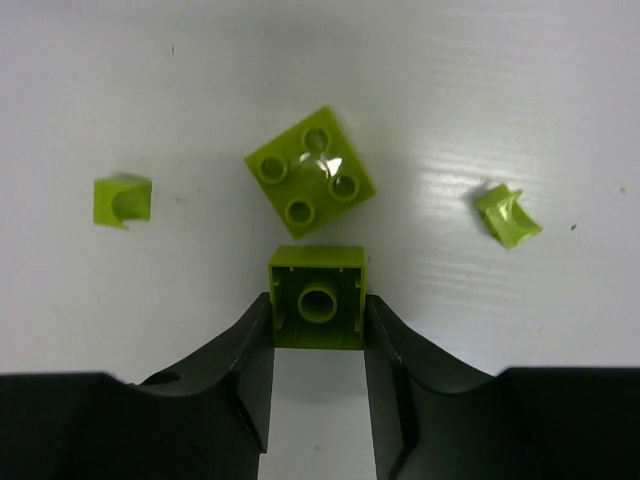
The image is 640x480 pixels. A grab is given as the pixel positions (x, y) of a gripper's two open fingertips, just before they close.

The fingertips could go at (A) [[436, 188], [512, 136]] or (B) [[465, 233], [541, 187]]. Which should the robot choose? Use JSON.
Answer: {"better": "B", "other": "misses"}

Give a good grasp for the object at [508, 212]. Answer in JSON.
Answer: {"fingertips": [[456, 241], [554, 184]]}

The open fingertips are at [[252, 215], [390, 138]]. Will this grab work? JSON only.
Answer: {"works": true}

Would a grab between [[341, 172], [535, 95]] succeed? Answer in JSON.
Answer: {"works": false, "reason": "finger_hits_object"}

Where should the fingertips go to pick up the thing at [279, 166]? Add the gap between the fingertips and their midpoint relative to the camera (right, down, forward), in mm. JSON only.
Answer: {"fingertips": [[251, 212], [384, 129]], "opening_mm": 54, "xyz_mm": [-4, -25, 135]}

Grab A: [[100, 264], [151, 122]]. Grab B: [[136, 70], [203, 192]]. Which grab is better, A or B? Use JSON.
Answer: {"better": "A", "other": "misses"}

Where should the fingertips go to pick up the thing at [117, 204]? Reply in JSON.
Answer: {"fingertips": [[84, 189], [172, 210]]}

